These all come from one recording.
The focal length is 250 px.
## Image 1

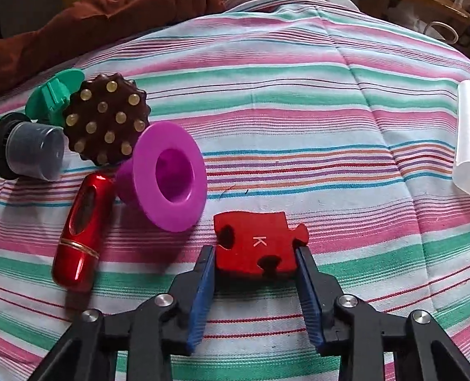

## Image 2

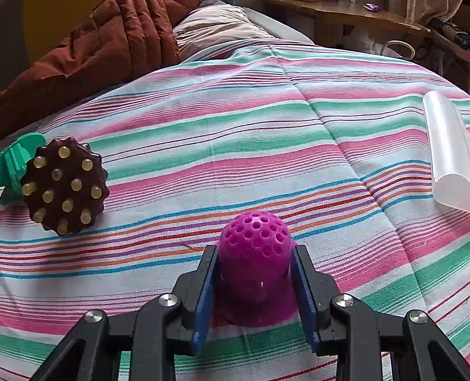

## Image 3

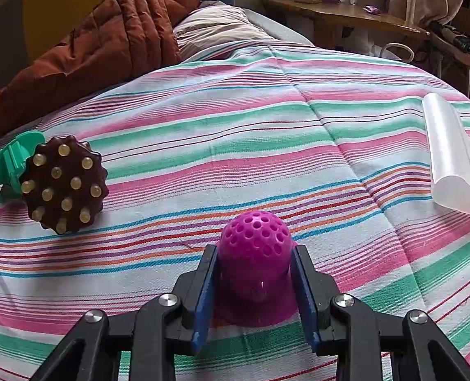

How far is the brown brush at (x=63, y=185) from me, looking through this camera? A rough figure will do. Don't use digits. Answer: Five inches.
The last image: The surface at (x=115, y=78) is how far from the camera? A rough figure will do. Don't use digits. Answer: Twelve inches.
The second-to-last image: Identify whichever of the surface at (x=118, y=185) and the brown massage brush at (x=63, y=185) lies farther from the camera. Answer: The surface at (x=118, y=185).
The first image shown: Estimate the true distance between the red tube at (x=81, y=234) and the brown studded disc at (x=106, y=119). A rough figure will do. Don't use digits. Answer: Three inches.
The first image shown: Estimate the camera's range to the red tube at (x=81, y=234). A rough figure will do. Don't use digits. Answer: Five inches.
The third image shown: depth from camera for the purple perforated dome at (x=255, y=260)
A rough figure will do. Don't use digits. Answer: Four inches.
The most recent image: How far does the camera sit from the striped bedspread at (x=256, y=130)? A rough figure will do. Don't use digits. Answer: Eight inches.
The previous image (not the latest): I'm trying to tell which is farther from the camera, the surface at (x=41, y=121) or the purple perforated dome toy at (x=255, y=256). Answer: The surface at (x=41, y=121).
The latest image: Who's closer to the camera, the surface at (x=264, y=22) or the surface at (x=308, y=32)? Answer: The surface at (x=264, y=22).
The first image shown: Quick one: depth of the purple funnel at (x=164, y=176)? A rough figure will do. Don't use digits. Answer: Five inches.
